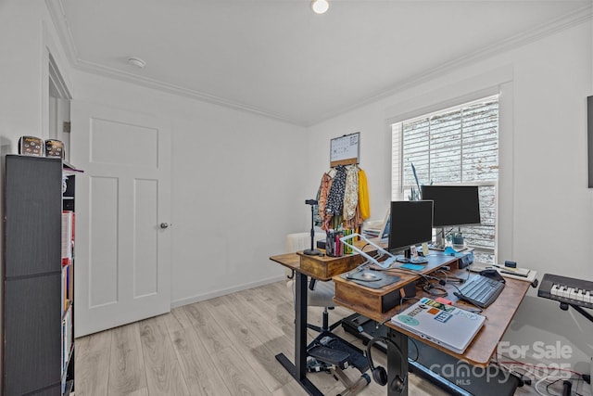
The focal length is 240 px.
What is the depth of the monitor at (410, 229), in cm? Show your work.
Edges: (399, 200), (399, 251)
True span ≈ 34.2 cm
Span in the image = 251 - 200 = 51 px
Distance from the camera = focal length * true span / span in the image = 240 * 34.2 / 51 = 160.9 cm
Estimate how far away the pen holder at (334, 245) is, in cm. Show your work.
Edges: (334, 230), (334, 256)
True span ≈ 17.5 cm
Span in the image = 256 - 230 = 26 px
Distance from the camera = focal length * true span / span in the image = 240 * 17.5 / 26 = 161.5 cm
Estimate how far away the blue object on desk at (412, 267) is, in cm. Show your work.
Edges: (400, 265), (424, 267)
True span ≈ 15.9 cm
Span in the image = sqrt((424 - 400)^2 + (267 - 265)^2) = 24 px
Distance from the camera = focal length * true span / span in the image = 240 * 15.9 / 24 = 159.0 cm
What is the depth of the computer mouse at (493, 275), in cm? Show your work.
Edges: (479, 272), (505, 281)
True span ≈ 18.8 cm
Span in the image = sqrt((505 - 479)^2 + (281 - 272)^2) = 28 px
Distance from the camera = focal length * true span / span in the image = 240 * 18.8 / 28 = 161.1 cm
